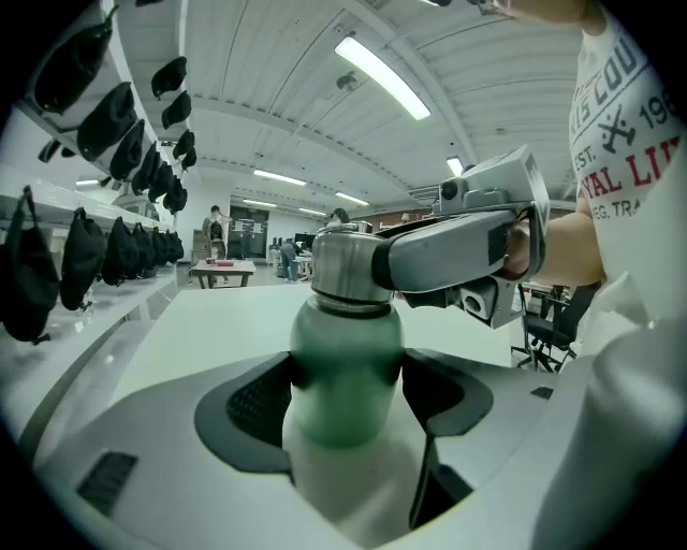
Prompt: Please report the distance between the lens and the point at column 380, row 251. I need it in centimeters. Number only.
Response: 6.8

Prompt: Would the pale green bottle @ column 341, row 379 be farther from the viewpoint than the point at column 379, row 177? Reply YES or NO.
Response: NO

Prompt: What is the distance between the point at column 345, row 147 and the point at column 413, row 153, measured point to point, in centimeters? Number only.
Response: 127.2

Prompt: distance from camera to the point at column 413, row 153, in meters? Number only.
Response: 2.450

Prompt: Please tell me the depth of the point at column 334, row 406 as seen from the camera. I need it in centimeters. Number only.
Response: 8.8

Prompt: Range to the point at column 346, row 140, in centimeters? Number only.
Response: 235.6

